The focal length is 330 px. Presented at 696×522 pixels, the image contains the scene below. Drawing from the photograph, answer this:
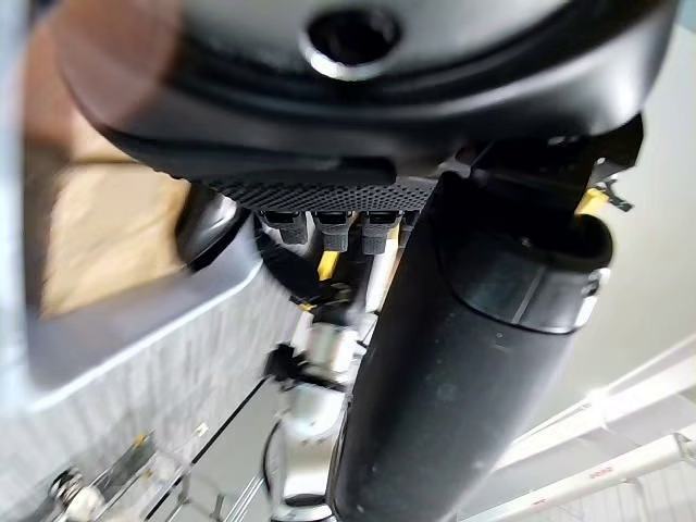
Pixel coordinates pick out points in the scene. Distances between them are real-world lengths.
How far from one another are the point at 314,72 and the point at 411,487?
94 millimetres

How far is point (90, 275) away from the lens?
1.346 ft

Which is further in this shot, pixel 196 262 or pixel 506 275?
pixel 196 262

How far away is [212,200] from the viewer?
0.495 metres

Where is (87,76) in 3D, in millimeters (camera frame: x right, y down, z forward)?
(-52, -38, 62)

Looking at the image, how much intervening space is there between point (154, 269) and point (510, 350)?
0.555 metres

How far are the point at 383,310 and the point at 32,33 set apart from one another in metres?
0.307

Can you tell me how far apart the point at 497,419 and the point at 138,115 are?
0.328 feet

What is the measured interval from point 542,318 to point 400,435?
0.043m

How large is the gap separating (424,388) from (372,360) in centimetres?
1.7

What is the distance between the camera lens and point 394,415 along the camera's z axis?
0.081 meters

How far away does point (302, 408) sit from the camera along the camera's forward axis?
0.339 metres

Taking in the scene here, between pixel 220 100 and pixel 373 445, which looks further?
pixel 373 445

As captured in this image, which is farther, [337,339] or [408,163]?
[337,339]

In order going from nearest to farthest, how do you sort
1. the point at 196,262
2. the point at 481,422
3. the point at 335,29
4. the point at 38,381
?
the point at 335,29 → the point at 481,422 → the point at 38,381 → the point at 196,262

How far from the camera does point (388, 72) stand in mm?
52

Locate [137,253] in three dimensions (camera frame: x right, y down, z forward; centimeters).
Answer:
(-32.0, -3.0, 47.0)

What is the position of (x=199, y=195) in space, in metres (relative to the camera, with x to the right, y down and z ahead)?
(-0.240, -0.117, 0.485)

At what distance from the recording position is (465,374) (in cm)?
7.4

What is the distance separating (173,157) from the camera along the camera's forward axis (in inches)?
2.78

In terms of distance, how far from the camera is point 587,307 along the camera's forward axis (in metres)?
0.067

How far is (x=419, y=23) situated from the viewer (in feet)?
0.148

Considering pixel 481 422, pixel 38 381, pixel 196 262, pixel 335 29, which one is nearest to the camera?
pixel 335 29
